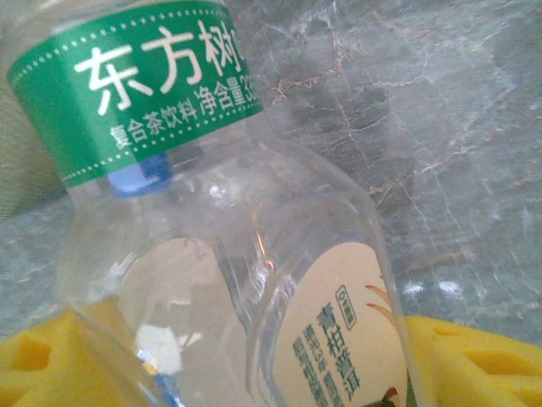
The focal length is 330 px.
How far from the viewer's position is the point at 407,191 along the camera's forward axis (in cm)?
16.9

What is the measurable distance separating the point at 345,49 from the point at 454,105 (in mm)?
58

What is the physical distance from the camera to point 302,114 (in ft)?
0.560

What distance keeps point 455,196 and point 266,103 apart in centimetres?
10.7

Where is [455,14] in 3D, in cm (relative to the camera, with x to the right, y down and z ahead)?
(8.0, -8.2, 14.5)

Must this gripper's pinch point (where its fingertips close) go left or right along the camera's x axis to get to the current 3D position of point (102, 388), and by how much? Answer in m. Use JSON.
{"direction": "left", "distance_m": 0.032}

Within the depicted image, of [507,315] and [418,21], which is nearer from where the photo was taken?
[418,21]

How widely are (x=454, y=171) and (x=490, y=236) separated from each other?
38mm

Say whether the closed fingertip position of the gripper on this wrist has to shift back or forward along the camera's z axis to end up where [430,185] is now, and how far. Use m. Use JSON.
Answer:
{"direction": "forward", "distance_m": 0.072}

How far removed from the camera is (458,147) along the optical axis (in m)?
0.158

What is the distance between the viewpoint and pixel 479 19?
0.144m

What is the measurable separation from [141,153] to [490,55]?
0.501 feet

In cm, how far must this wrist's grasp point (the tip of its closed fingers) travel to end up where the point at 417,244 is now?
11.1

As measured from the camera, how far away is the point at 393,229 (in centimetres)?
17.5

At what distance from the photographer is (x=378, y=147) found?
16.7 centimetres

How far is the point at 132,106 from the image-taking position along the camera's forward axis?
90mm

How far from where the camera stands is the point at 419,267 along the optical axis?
6.95 inches

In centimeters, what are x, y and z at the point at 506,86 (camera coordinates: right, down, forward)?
(10.4, -5.1, 14.8)

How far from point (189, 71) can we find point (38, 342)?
0.076m

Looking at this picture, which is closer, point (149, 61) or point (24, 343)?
point (24, 343)

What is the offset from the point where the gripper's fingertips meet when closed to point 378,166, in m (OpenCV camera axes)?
(0.053, -0.053, 0.076)

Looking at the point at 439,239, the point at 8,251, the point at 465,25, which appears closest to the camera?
the point at 465,25

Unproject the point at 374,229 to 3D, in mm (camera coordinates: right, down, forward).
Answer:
(53, 15, 176)

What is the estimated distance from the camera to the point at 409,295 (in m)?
0.182

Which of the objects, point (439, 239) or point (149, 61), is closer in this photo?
point (149, 61)

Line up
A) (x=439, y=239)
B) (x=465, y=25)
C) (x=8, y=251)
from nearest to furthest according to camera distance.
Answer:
(x=465, y=25), (x=439, y=239), (x=8, y=251)
